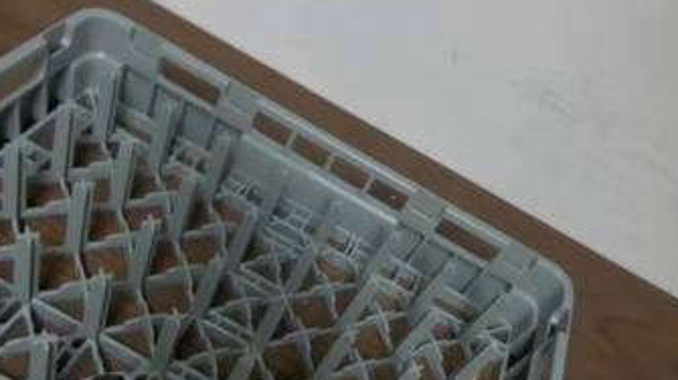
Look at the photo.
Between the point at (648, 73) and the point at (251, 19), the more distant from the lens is the point at (251, 19).
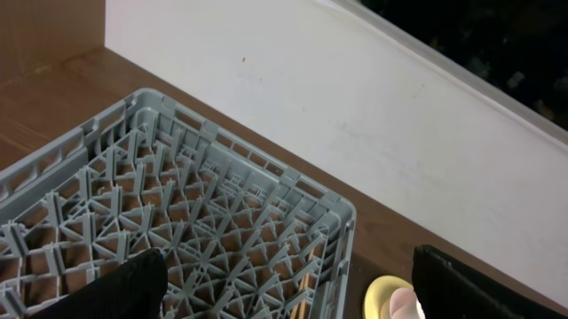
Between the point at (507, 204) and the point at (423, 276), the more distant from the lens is the point at (507, 204).
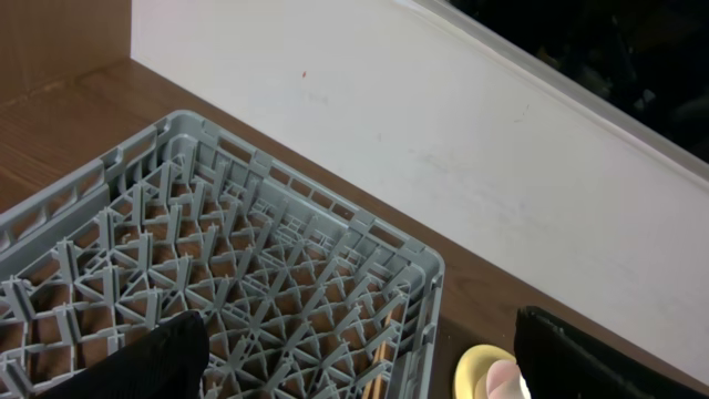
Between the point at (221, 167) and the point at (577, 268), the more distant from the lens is the point at (577, 268).
